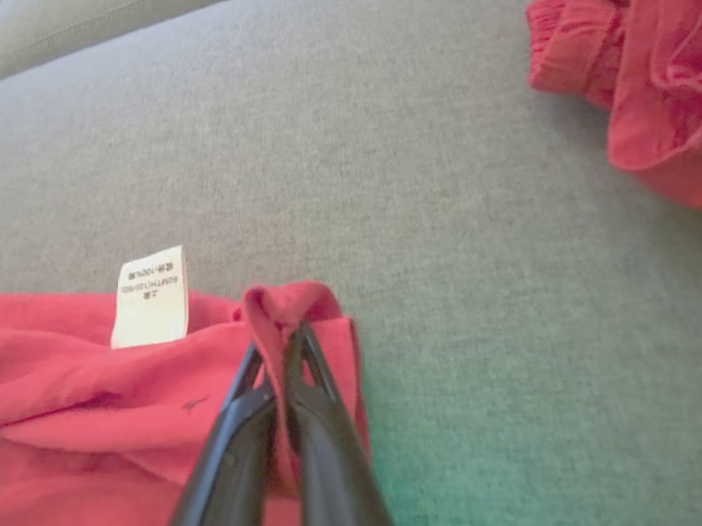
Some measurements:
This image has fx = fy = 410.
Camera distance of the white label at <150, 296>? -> 12.3 cm
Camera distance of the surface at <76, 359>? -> 12.5 cm
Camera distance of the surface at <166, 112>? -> 22.9 cm
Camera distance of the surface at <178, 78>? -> 24.9 cm
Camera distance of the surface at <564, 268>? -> 15.2 cm
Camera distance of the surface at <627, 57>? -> 13.7 cm
